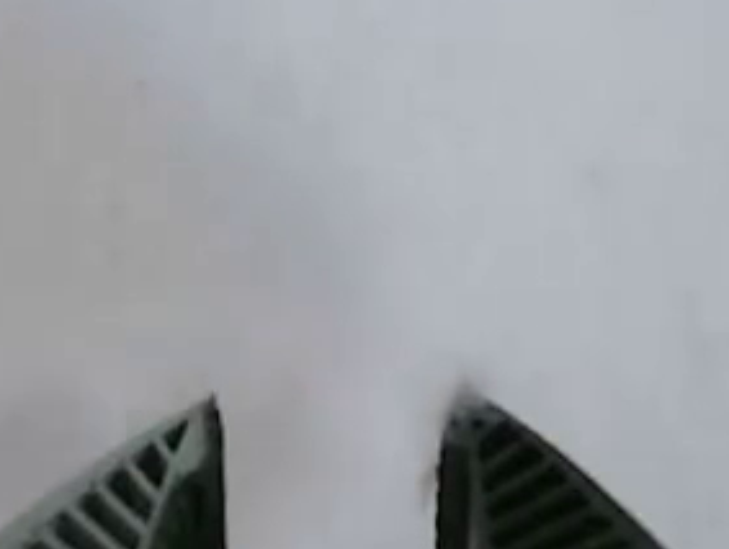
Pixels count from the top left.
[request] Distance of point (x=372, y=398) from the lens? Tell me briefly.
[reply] About 0.156 m.
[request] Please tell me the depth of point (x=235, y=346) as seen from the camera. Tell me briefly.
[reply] Roughly 0.152 m from the viewpoint.
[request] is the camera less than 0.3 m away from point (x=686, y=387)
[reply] yes
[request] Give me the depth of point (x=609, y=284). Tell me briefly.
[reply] About 0.161 m from the camera.
